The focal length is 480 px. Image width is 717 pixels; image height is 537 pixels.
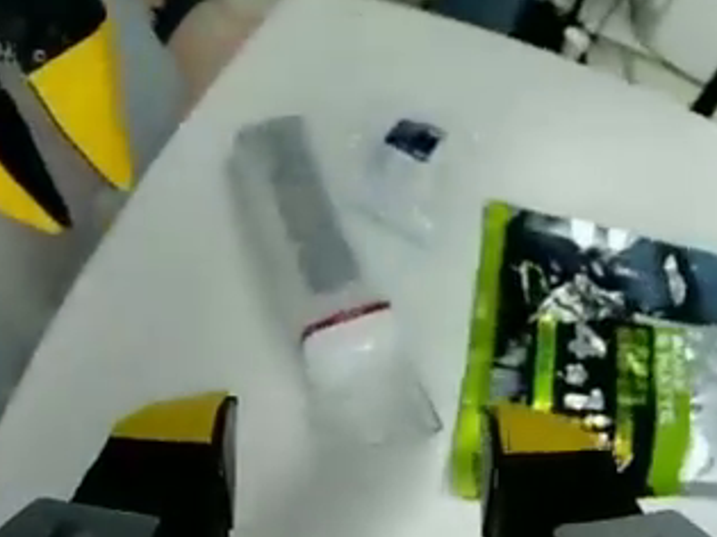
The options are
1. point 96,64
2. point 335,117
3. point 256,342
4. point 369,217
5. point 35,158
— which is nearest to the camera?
point 96,64

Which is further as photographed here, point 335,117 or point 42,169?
point 335,117

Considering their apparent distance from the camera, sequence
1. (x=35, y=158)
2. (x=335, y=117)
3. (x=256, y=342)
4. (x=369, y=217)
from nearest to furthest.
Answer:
(x=35, y=158), (x=256, y=342), (x=369, y=217), (x=335, y=117)

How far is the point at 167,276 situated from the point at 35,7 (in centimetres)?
10.4

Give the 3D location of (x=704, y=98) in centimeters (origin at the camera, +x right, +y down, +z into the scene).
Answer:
(47.5, -20.7, 50.3)

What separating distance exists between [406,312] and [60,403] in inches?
4.92

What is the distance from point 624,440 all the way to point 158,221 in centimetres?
19.1

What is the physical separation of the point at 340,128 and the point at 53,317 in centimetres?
14.2

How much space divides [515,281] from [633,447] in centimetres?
8.0

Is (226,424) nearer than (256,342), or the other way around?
(226,424)

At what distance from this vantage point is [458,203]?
191 mm

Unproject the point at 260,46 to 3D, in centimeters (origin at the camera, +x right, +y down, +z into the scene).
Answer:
(-5.1, -11.2, 22.4)

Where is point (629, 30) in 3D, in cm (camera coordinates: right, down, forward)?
(105.3, -86.3, 146.7)

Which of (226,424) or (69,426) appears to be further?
(69,426)

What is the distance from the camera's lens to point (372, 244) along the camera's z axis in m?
0.179

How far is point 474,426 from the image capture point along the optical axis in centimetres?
15.1

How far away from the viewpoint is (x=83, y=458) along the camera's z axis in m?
0.131

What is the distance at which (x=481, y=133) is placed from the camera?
210mm

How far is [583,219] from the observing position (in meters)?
0.194

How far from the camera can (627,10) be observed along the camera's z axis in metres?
1.501

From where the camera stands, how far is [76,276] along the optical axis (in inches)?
6.38

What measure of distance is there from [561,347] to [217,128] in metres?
0.165

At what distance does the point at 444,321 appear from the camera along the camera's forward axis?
0.168m
